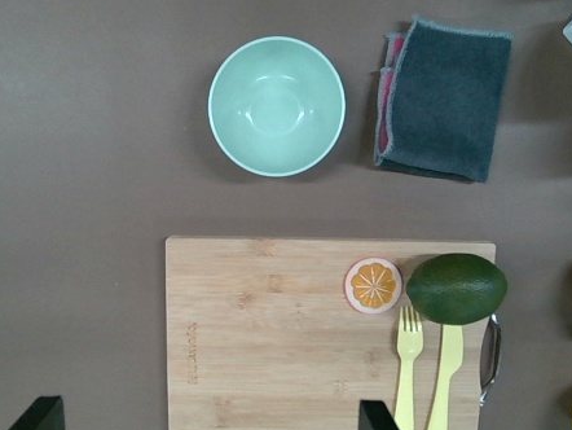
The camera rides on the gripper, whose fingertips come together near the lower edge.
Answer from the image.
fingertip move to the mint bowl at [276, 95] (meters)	right: 0.040, up: 0.150, forward: 0.330
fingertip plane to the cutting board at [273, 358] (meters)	0.343
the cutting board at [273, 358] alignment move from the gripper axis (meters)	right: 0.039, down: 0.113
